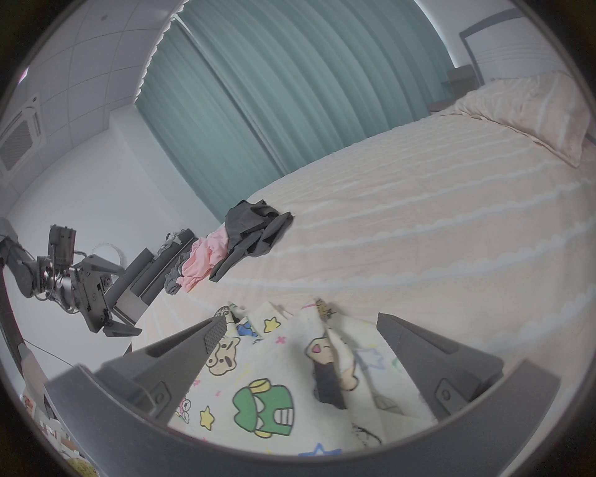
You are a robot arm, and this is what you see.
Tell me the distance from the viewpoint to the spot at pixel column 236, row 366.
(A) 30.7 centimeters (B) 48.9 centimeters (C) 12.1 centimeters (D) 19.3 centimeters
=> C
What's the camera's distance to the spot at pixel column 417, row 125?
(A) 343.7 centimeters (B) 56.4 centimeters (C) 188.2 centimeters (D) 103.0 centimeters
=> B
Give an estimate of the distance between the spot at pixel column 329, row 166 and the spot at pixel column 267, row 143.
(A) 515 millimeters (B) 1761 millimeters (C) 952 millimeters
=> C
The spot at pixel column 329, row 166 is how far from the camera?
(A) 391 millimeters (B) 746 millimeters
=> B
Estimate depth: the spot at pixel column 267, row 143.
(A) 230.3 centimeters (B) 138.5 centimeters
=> B
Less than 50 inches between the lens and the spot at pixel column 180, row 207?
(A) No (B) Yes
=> A
